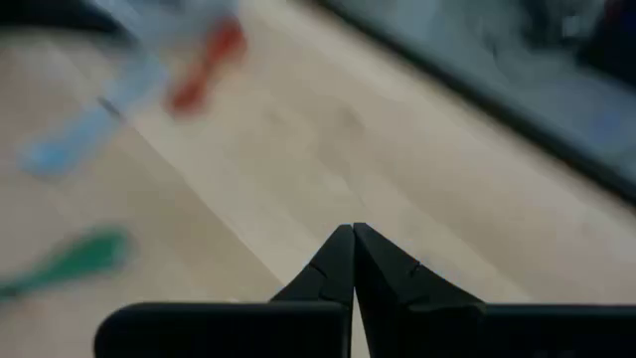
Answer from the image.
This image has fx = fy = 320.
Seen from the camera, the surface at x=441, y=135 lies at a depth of 36 centimeters.
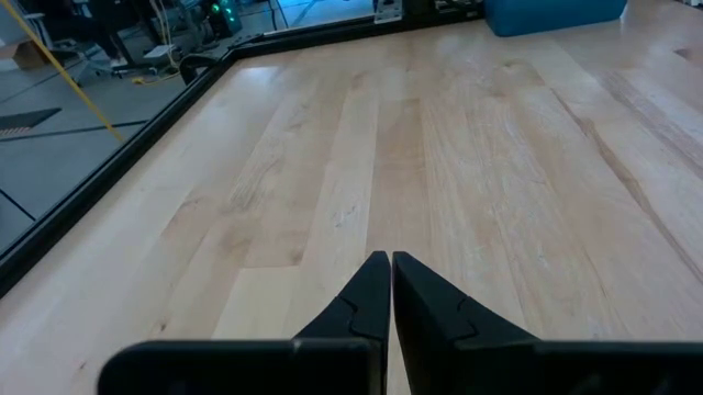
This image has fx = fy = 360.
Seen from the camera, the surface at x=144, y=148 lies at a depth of 46 centimeters.
